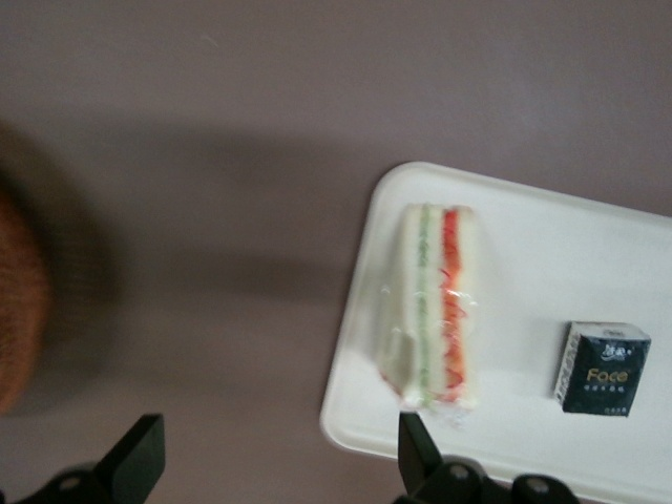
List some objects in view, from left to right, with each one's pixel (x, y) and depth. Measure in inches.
- round brown object: [24, 282]; 11.7 in
- white plastic tray: [549, 259]; 12.6 in
- small black box: [603, 364]; 12.2 in

